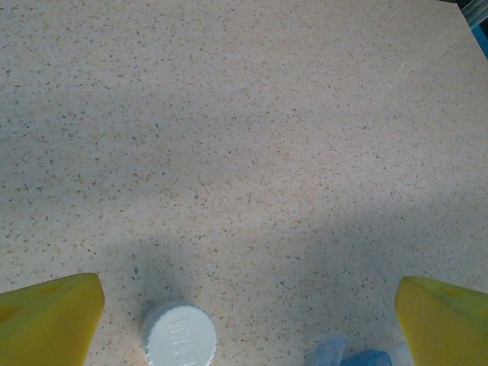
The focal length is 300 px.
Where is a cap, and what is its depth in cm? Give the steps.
Location: (178, 331)
Edge pixels: (142, 334), (216, 334)
Span in the image = 216 − 142 = 74 px
True span ≈ 4.3 cm
Depth = focal length × true span / span in the image = 300 × 4.3 / 74 = 17.4 cm
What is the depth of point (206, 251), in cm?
27.6
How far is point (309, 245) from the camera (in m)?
0.314
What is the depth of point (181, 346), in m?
0.170
